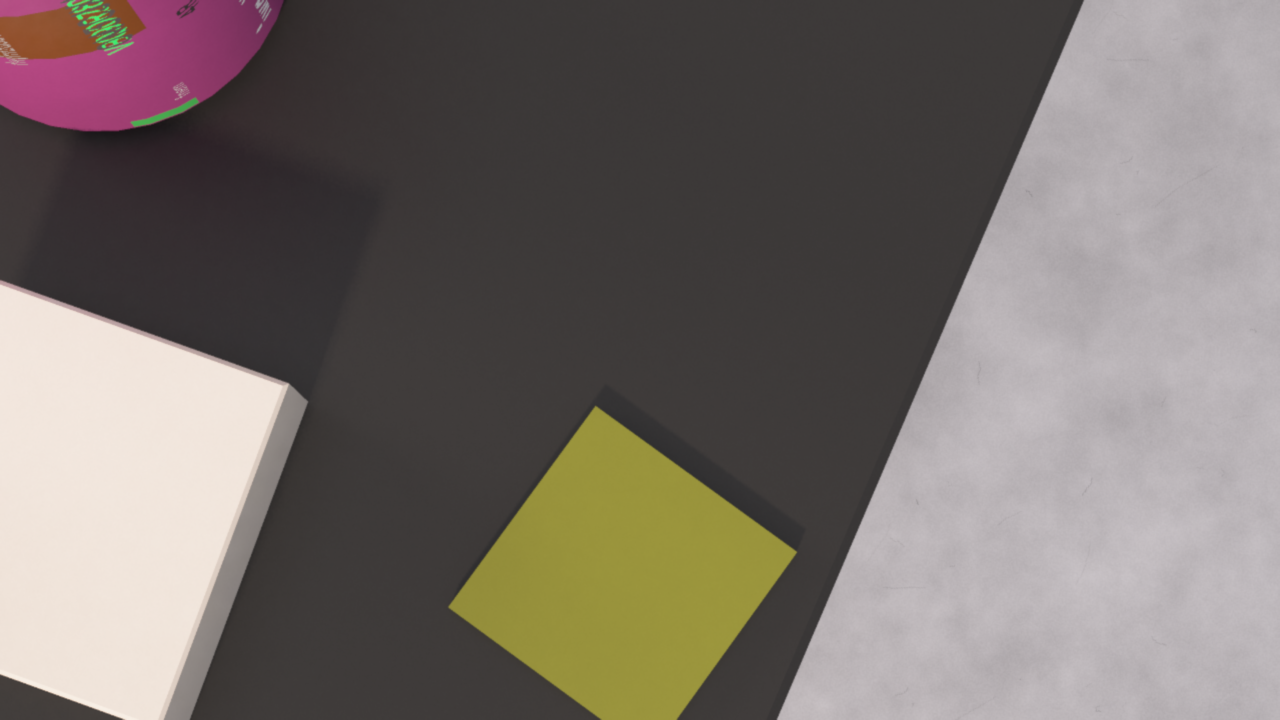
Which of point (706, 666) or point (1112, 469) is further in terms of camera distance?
point (1112, 469)

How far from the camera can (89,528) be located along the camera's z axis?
544mm

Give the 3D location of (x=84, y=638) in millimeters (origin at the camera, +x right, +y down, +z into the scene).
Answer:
(-98, 49, 541)

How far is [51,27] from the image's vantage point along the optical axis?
495 mm

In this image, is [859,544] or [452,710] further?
[859,544]

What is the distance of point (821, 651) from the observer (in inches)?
58.18

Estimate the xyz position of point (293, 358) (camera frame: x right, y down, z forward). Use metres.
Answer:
(-0.066, 0.000, 0.582)

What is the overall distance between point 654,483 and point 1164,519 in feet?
3.10

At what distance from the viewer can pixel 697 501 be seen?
22.65 inches

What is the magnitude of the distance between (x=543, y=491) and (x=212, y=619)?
0.218ft

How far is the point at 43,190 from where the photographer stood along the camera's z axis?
23.05 inches

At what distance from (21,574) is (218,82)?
101mm

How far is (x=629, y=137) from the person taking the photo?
587 millimetres

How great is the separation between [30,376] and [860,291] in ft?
0.51

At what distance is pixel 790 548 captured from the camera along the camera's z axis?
57.4 centimetres

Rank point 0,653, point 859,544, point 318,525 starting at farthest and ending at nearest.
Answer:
point 859,544 → point 318,525 → point 0,653

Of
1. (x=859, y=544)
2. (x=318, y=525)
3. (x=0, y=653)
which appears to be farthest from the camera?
(x=859, y=544)

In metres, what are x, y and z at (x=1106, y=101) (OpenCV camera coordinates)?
(0.230, -0.128, 1.509)

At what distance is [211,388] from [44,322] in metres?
0.03

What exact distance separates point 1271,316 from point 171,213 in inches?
39.21

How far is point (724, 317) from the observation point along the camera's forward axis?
1.913 ft

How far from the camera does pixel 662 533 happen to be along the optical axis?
57.5 cm

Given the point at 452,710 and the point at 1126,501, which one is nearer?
the point at 452,710
